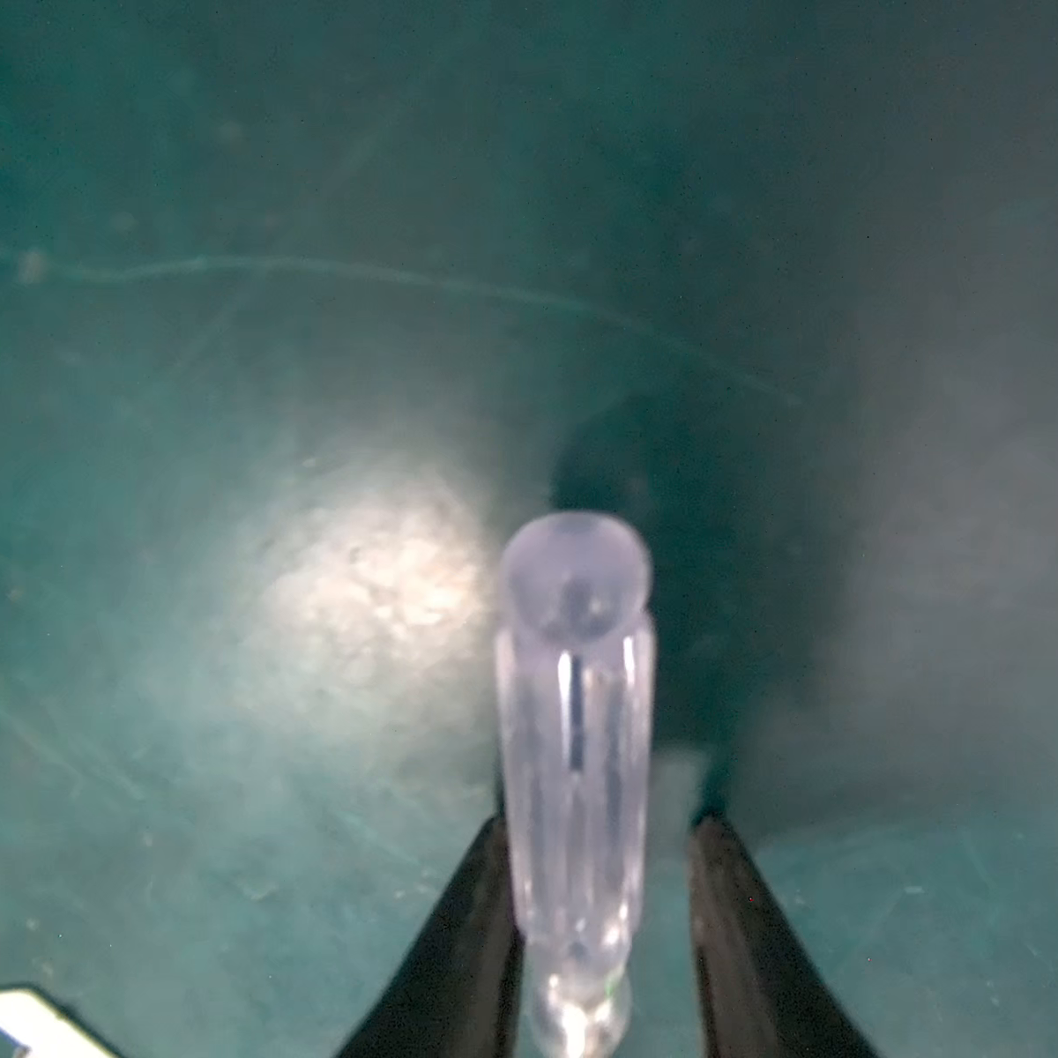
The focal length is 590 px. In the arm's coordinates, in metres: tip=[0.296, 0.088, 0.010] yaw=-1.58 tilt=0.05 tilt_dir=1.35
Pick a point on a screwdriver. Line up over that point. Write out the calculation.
Screwdriver: at (576, 733)
Going straight down, the gripper lands at: (592, 856)
Error right in the image ≈ -0.002 m
Error up in the image ≈ 0.026 m
Image right, in the arm's axes = (cos(yaw), sin(yaw)) = (cos(-1.58), sin(-1.58)) = (-0.009, -1.000)
Image up, in the arm's axes = (-sin(yaw), cos(yaw)) = (1.000, -0.009)
Move = error right * image right + error up * image up = -0.002 * (-0.009, -1.000) + 0.026 * (1.000, -0.009) = (0.026, 0.002) m
Target = tip + move = (0.296, 0.088) + (0.026, 0.002) = (0.322, 0.090) m
Distance to move = sqrt(0.026^2 + 0.002^2) = 0.026 m
Already lined up (within 0.02 m)? 0.026 >= 0.02, so no
